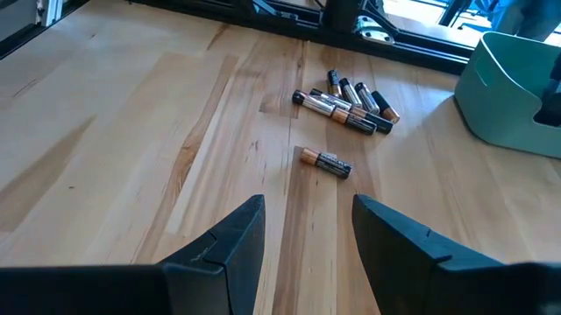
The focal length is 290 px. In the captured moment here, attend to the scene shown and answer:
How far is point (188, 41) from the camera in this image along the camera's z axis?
14.65 inches

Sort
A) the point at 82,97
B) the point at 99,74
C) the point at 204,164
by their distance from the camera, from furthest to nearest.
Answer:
the point at 99,74 → the point at 82,97 → the point at 204,164

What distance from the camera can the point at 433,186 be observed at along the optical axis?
11.12 inches

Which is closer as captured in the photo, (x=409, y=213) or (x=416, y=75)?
(x=409, y=213)

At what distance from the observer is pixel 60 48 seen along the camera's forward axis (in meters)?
0.319

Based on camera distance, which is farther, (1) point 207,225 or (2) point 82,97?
(2) point 82,97

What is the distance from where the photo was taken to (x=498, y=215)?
27.3 cm

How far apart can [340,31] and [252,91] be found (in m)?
0.187

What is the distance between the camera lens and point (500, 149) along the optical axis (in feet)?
1.120

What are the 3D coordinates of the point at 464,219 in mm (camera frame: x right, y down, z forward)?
(167, 58, 264)

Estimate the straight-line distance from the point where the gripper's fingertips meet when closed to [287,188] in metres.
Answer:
0.143

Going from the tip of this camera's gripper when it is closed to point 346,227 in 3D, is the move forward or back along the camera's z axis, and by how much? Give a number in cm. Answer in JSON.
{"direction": "forward", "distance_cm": 12.7}

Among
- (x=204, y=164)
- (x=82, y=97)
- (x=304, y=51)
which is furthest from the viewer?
(x=304, y=51)

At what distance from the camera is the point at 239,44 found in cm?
38.9

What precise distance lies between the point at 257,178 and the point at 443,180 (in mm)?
192

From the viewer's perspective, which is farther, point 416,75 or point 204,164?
point 416,75

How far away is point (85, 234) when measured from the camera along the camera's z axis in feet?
0.645

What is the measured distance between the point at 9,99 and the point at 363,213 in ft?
1.099

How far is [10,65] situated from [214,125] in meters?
0.220

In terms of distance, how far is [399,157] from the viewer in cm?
30.2

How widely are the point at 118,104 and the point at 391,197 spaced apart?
280mm

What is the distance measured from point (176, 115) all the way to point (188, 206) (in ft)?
0.350

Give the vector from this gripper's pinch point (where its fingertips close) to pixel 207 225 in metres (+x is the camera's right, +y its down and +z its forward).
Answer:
(-0.070, 0.034, 0.108)

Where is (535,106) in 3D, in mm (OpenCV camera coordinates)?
(253, -52, 285)

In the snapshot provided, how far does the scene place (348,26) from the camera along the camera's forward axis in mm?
414

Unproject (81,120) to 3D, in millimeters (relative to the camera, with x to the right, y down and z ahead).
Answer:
(-189, -34, 259)

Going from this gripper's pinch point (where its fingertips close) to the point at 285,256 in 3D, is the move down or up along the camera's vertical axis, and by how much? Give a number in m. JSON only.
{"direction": "down", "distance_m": 0.056}
